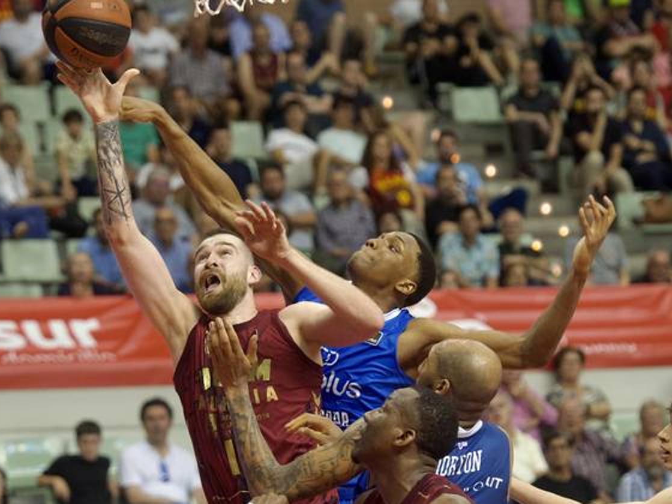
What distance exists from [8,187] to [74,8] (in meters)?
7.73

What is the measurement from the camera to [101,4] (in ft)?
25.1

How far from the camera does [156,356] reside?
13.7m

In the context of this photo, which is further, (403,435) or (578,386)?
(578,386)

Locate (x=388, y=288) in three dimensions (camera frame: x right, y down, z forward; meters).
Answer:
(0.23, 0.16, 7.59)

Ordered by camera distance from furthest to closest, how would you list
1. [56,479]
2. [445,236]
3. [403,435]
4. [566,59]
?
[566,59]
[445,236]
[56,479]
[403,435]

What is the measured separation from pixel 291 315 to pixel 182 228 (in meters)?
8.28

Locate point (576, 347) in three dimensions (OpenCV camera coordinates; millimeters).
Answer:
(2017, 803, 14590)

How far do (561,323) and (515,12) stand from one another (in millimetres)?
13297

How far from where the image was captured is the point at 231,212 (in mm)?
8110

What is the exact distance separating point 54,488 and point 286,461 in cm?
589

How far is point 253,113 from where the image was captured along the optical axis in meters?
17.4

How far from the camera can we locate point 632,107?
61.5ft

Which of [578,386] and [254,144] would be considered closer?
[578,386]

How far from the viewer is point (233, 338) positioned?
18.9ft

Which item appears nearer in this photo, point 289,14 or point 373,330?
point 373,330

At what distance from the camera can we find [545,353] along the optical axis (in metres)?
7.50

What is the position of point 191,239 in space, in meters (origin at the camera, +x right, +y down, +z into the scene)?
(-1.25, -0.11, 15.01)

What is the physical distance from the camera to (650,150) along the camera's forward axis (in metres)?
18.4

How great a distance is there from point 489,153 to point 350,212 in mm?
3889

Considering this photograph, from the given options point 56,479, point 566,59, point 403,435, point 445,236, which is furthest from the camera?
point 566,59

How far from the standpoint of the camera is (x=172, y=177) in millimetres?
15839

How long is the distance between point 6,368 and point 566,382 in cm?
449
